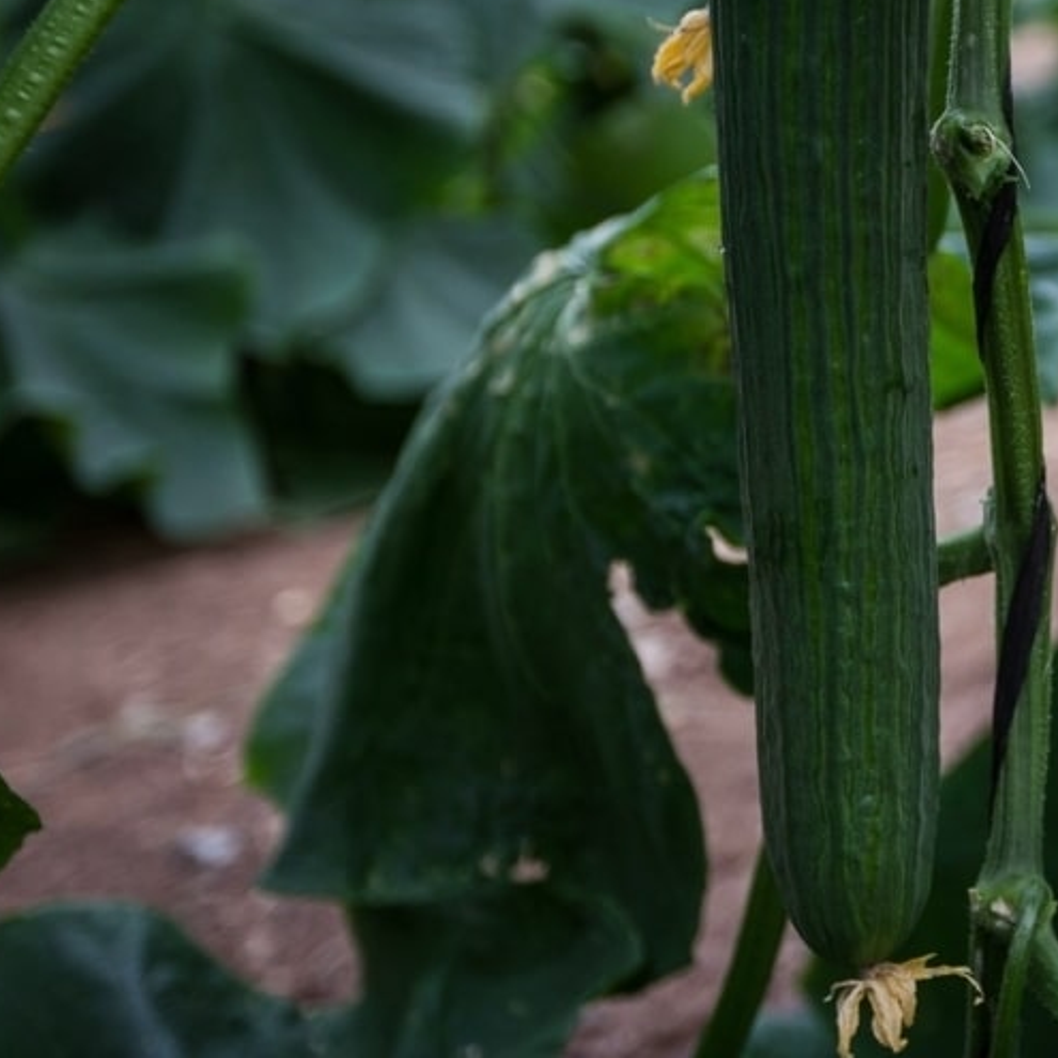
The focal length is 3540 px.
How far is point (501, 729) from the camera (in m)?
0.953
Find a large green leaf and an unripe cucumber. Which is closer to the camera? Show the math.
Large green leaf: at (522, 640), depth ≈ 93.9 cm
Unripe cucumber: at (830, 298), depth ≈ 70.2 cm
Compare the depths: 70.2 < 93.9
Closer to the camera: unripe cucumber
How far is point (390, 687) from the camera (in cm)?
95.6
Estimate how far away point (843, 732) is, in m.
0.707
